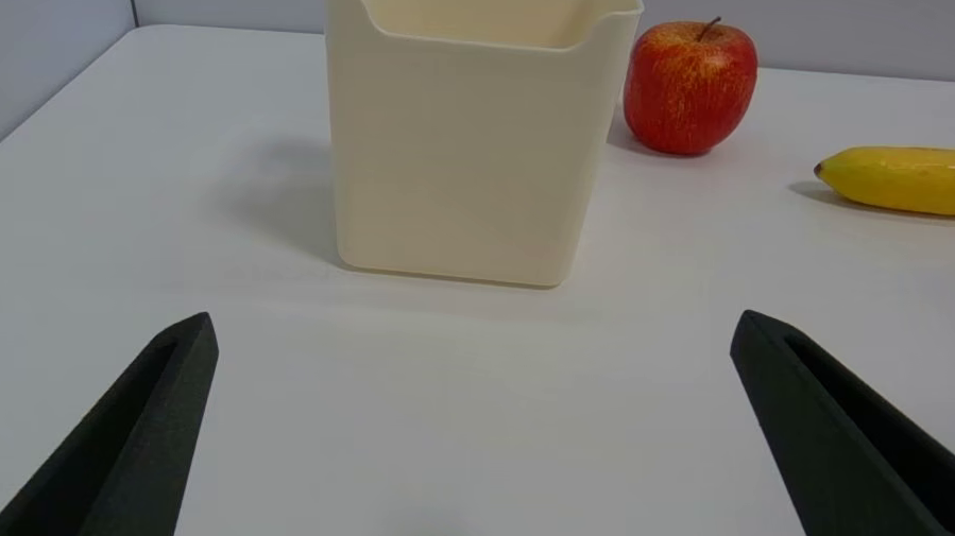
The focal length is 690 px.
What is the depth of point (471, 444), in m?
0.247
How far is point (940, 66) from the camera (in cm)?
59.9
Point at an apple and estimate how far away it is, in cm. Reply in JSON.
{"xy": [693, 62], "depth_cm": 40.6}
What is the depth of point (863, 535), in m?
0.086
